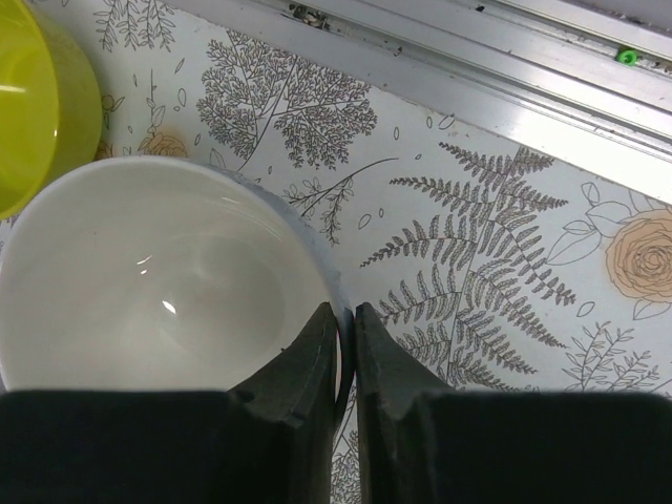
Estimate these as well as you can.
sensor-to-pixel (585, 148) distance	8 inches
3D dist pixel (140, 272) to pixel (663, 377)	9 inches
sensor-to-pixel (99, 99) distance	9 inches
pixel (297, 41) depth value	8 inches
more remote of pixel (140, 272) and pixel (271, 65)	Pixel (271, 65)
